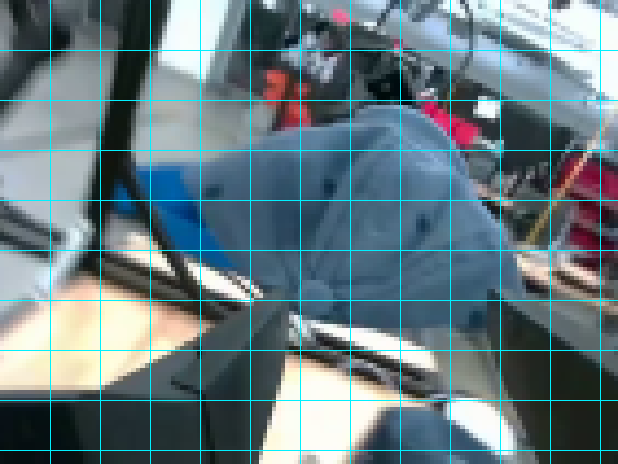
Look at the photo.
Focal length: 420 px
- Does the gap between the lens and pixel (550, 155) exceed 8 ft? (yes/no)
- Yes.
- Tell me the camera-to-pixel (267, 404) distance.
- 0.3 ft.
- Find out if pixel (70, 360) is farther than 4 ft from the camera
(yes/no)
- No.
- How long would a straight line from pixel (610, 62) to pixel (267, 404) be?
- 17.5 ft.
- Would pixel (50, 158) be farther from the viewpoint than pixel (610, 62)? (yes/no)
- No.
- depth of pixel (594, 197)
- 13.0 ft.
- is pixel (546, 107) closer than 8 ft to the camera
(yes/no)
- No.
